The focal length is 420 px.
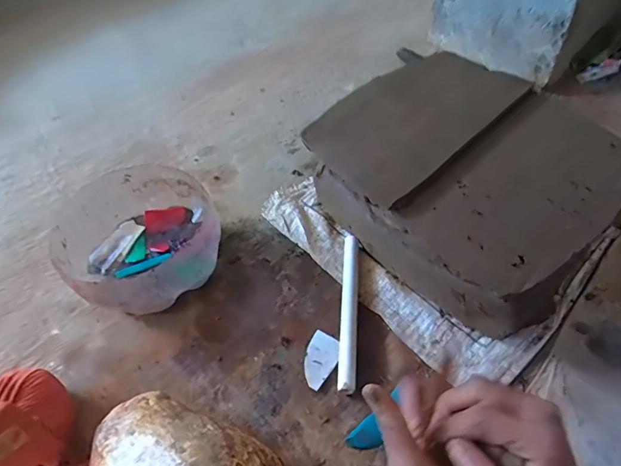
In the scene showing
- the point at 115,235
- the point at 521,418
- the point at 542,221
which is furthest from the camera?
the point at 115,235

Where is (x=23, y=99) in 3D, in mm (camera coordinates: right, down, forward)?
(-701, -327, 1097)

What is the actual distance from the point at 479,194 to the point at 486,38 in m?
0.68

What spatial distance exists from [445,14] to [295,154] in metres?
0.59

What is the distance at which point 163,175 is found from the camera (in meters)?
0.77

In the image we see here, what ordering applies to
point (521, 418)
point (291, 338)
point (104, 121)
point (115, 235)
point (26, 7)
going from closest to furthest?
point (521, 418) < point (291, 338) < point (115, 235) < point (104, 121) < point (26, 7)

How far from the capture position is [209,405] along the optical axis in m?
0.62

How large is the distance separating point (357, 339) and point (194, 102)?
721 millimetres

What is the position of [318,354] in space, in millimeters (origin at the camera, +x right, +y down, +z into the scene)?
(13, 184, 637)

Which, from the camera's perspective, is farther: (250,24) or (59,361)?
(250,24)

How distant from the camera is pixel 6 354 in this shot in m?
0.69

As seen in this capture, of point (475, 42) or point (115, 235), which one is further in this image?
point (475, 42)

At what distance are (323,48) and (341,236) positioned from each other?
0.67 metres

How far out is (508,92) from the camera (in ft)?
2.25

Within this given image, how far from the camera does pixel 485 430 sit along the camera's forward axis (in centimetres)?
28.9

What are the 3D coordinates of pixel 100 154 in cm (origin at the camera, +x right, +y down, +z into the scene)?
(-45.3, -17.0, 95.6)

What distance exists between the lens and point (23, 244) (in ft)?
2.67

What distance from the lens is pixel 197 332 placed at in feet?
2.23

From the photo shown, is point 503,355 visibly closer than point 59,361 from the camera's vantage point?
Yes

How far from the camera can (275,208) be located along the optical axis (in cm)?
81.1

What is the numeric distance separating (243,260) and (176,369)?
0.21 meters

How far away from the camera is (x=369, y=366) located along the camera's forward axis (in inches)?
23.95

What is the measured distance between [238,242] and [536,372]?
1.752ft
